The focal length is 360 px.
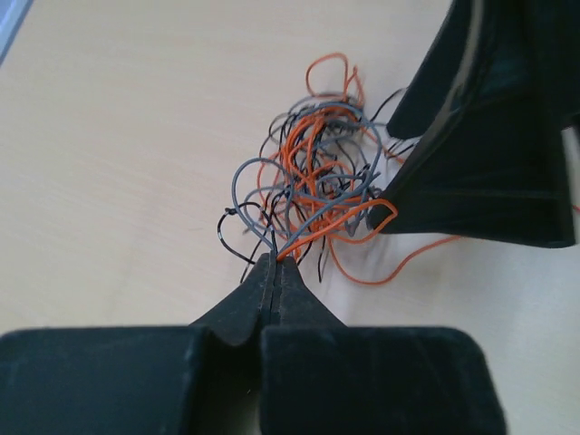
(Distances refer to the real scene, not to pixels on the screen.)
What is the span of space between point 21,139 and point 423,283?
427 mm

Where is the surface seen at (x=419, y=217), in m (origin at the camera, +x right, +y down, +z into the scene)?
(0.056, -0.002, 0.156)

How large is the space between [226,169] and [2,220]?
0.830 ft

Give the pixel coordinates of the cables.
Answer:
(317,177)

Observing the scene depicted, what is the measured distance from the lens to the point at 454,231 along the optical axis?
5.93 inches

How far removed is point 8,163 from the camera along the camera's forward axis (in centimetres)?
37.5

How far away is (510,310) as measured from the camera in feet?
0.707

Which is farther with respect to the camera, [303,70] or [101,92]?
[101,92]

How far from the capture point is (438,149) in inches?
4.99

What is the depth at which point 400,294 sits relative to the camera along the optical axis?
0.235m

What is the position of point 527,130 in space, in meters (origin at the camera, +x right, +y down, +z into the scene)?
(0.075, -0.029, 0.112)

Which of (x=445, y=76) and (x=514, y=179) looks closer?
(x=514, y=179)

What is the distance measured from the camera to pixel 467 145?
4.84 inches

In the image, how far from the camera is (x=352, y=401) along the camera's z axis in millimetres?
30

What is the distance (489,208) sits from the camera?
140 mm

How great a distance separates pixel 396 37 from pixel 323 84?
0.067 m

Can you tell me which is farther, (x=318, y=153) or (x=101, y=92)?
(x=101, y=92)

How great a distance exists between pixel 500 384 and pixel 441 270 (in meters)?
0.074
